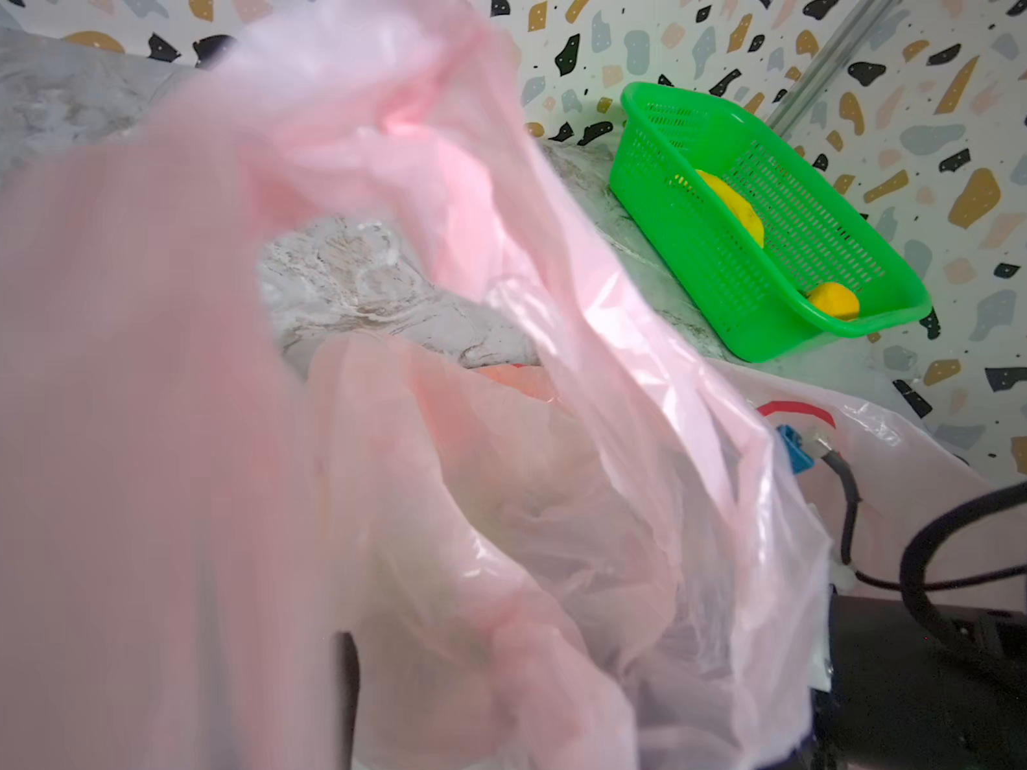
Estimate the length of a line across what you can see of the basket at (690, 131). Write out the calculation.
True size ≈ 32.8 cm
Edge pixels: (622, 103), (849, 337)
Size in pixels = sqrt((849 - 622)^2 + (337 - 103)^2) = 326 px
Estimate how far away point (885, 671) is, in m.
0.145
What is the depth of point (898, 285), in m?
0.502
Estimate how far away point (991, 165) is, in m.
0.523
